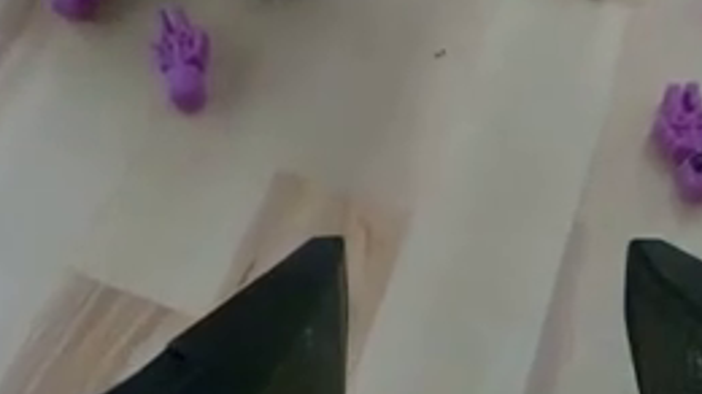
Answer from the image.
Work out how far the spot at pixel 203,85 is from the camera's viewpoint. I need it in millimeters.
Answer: 269
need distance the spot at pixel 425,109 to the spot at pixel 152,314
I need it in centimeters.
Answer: 9.8
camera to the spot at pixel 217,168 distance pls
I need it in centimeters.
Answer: 26.2
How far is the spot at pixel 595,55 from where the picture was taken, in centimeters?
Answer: 26.9
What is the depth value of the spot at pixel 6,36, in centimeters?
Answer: 28.7
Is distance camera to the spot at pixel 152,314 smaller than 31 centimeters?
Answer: yes
